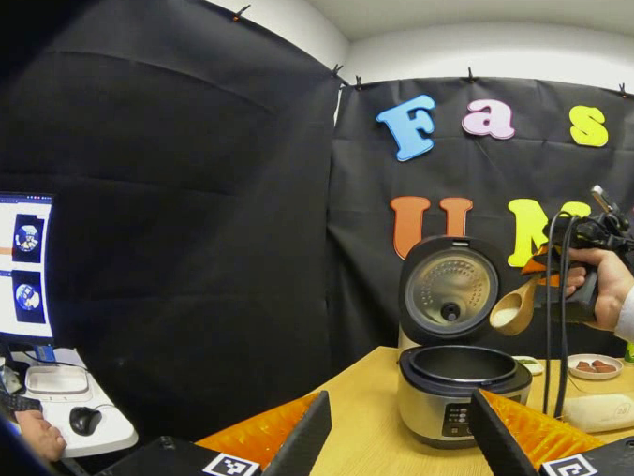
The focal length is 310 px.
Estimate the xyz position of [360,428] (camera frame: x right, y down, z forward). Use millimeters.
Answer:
(49, 386, 433)

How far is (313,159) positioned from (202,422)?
3.754 ft

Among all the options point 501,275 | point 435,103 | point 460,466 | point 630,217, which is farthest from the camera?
point 435,103

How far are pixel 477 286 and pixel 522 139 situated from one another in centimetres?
85.9

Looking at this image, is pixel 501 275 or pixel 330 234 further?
pixel 330 234

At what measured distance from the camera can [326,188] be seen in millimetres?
1215

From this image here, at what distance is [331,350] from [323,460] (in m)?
0.84

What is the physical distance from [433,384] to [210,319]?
2.308 ft

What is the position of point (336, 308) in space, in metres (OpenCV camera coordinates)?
(0.072, 0.320, 1.170)

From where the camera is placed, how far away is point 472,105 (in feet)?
3.39

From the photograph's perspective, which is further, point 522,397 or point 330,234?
point 330,234

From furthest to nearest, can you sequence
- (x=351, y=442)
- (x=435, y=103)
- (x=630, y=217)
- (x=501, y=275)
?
(x=435, y=103) → (x=630, y=217) → (x=501, y=275) → (x=351, y=442)

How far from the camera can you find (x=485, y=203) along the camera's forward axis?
0.98 metres

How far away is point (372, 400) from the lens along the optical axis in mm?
554

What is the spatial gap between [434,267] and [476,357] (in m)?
0.22

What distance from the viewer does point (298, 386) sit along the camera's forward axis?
1040mm

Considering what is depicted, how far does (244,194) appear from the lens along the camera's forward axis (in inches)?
37.98

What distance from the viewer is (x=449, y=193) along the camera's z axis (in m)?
1.05

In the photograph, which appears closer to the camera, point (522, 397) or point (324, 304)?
point (522, 397)

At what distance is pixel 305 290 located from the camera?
112.0 cm

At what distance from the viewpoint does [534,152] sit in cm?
89.9

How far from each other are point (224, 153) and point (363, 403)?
34.67 inches

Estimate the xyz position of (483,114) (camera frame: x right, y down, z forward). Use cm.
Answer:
(63.8, -61.6, 100.8)
